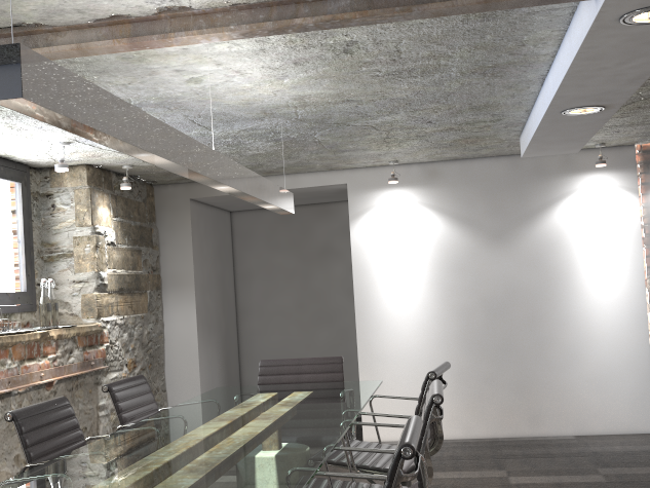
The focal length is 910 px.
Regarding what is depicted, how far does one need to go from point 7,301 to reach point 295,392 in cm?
215

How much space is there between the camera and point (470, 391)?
7.01 metres

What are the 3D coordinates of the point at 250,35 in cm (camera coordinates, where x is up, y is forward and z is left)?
(69, 303, 25)

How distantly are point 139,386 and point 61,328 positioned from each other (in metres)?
1.25

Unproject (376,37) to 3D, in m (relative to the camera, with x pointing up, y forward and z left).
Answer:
(0.78, 3.49, -0.19)

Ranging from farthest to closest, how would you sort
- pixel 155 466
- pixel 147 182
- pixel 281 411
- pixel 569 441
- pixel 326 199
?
pixel 326 199 > pixel 147 182 > pixel 569 441 > pixel 281 411 > pixel 155 466

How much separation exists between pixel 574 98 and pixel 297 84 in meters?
1.27

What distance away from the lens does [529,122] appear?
5.43 m

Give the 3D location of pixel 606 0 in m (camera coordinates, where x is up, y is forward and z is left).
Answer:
(0.72, 2.76, -0.84)

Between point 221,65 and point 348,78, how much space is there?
661mm

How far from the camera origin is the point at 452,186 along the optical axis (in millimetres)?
7095

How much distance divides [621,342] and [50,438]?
4753mm

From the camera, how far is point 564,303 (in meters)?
6.94

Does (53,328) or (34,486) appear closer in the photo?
(34,486)

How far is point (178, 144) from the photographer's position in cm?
288

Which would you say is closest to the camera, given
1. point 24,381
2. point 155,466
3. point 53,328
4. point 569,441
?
point 155,466

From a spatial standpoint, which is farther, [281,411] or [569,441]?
[569,441]

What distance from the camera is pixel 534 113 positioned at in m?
5.08

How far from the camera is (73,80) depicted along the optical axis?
6.84 ft

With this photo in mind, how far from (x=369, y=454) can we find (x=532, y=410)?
315cm

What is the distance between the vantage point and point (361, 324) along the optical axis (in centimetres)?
715

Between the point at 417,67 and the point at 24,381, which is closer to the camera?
the point at 417,67

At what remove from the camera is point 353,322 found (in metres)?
8.53
